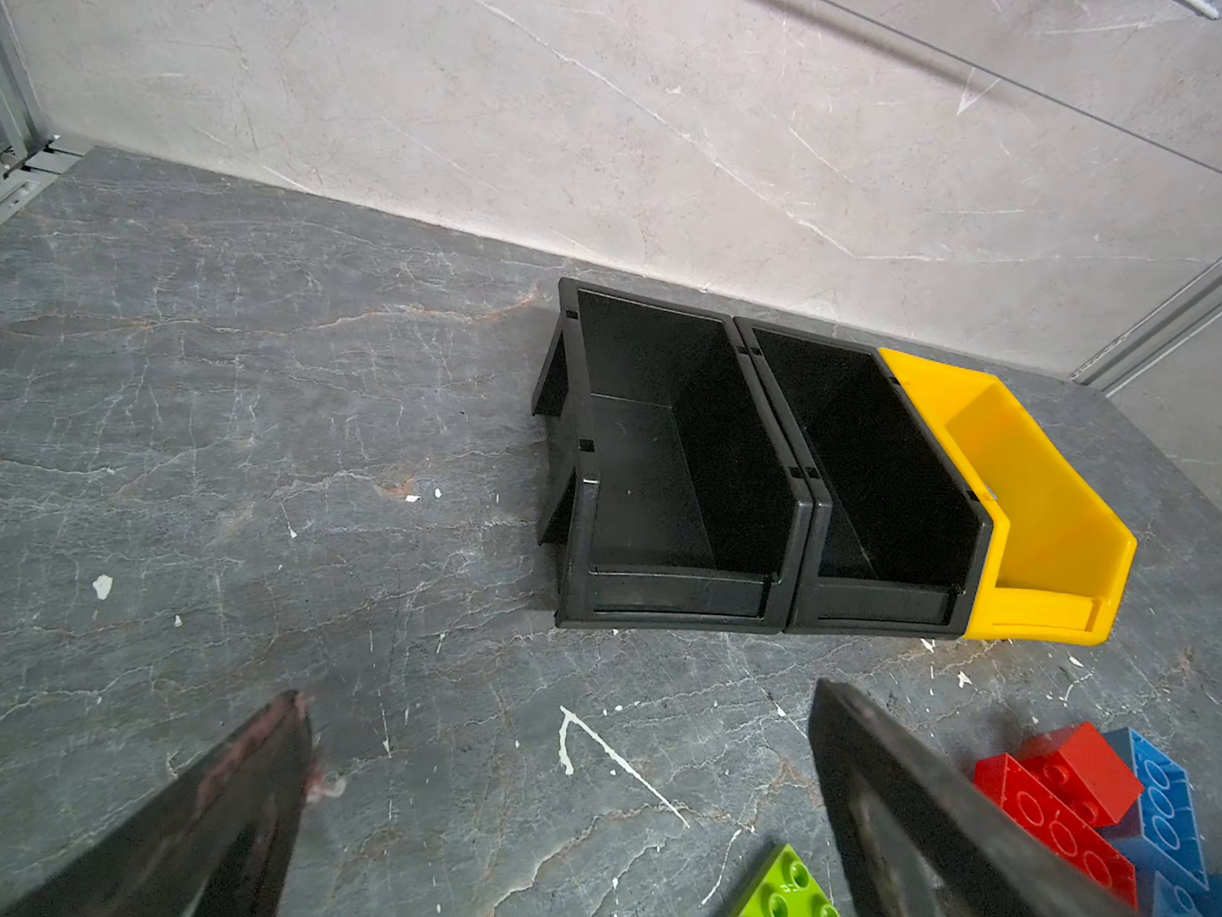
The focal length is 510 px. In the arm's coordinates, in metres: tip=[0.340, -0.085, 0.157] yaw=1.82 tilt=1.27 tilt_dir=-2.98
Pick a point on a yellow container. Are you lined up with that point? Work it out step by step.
Yellow container: pixel (1059, 558)
Where the gripper would land if lowered straight down: (463, 865)
Gap right in the picture ≈ 0.372 m
Gap up in the picture ≈ 0.154 m
Picture right, in the arm's axes = (cos(yaw), sin(yaw)) = (cos(1.82), sin(1.82)) = (-0.247, 0.969)
Picture up, in the arm's axes = (-sin(yaw), cos(yaw)) = (-0.969, -0.247)
Move = gap right · picture right + gap up · picture up = 0.372 · (-0.247, 0.969) + 0.154 · (-0.969, -0.247) = (-0.241, 0.322) m
Goal = tip + move = (0.340, -0.085) + (-0.241, 0.322) = (0.099, 0.237) m
Distance to move = √((-0.241)² + 0.322²) = 0.402 m
Lined up (within 0.02 m)? 0.402 ≥ 0.02, so no
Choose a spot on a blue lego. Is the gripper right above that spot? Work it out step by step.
Blue lego: pixel (1156, 835)
Where the gripper would land if lowered straight down: (463, 865)
Gap right in the picture ≈ 0.348 m
Gap up in the picture ≈ 0.017 m
Picture right, in the arm's axes = (cos(yaw), sin(yaw)) = (cos(1.82), sin(1.82)) = (-0.247, 0.969)
Picture up, in the arm's axes = (-sin(yaw), cos(yaw)) = (-0.969, -0.247)
Move = gap right · picture right + gap up · picture up = 0.348 · (-0.247, 0.969) + 0.017 · (-0.969, -0.247) = (-0.102, 0.333) m
Goal = tip + move = (0.340, -0.085) + (-0.102, 0.333) = (0.238, 0.248) m
Distance to move = √((-0.102)² + 0.333²) = 0.348 m
Lined up (within 0.02 m)? 0.348 ≥ 0.02, so no
